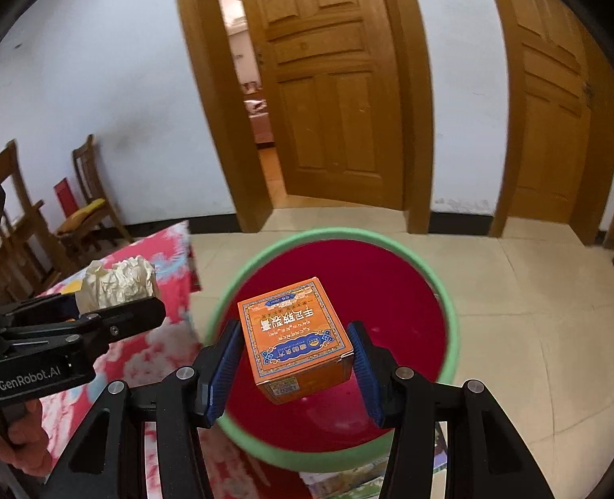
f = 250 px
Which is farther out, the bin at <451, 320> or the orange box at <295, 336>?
the bin
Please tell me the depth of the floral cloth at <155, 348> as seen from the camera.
7.2 inches
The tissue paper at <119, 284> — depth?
4.5 inches
